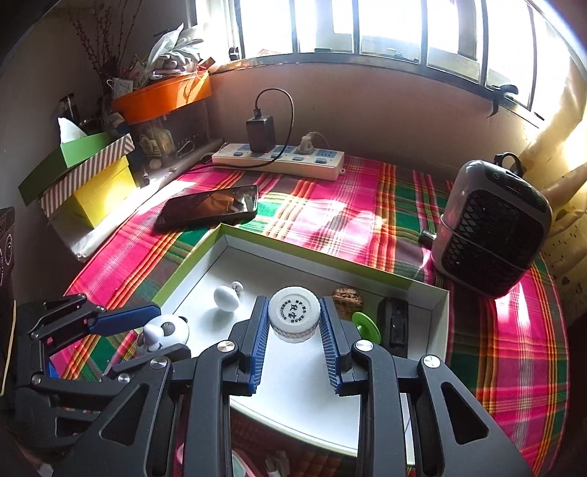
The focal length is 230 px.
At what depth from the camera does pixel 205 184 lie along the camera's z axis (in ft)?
1.25

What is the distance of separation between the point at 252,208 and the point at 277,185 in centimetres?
8.3

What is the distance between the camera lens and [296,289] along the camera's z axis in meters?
0.12

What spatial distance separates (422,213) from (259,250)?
0.24m

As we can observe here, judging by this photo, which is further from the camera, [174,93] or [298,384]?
[174,93]

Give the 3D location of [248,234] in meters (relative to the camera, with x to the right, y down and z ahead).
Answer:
(-0.044, -0.012, 0.228)

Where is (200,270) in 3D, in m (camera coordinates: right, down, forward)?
(-0.098, 0.026, 0.227)

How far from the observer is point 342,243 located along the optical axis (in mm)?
255

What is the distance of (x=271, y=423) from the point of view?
0.351ft

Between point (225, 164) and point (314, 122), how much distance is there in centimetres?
22.3

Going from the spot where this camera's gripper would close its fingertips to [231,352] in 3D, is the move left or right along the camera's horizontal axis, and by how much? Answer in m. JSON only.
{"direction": "left", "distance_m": 0.023}

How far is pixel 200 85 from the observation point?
40.5cm

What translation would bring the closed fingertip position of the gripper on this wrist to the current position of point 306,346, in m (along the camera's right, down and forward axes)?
(0.011, 0.048, 0.047)

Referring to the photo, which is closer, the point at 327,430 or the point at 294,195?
the point at 327,430

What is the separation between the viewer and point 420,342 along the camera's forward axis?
0.17 meters

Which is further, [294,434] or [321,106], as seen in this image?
[321,106]

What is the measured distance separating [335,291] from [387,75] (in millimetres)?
431

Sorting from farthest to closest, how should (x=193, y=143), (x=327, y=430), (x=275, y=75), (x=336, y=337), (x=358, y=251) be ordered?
(x=193, y=143) → (x=275, y=75) → (x=358, y=251) → (x=327, y=430) → (x=336, y=337)

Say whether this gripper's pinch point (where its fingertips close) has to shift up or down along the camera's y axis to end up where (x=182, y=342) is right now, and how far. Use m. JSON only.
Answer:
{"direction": "down", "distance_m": 0.025}

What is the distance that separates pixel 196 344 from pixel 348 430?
0.487ft

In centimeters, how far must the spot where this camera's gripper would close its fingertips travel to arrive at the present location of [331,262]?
8.4

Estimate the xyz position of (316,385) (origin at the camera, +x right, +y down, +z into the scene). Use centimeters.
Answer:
(1.9, 10.9, 15.2)

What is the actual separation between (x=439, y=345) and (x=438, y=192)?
11.86 inches

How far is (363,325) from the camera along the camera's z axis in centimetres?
15.8

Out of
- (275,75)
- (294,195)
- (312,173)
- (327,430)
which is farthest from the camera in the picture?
(275,75)

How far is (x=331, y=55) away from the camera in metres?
0.34

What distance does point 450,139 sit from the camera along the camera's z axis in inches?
13.56
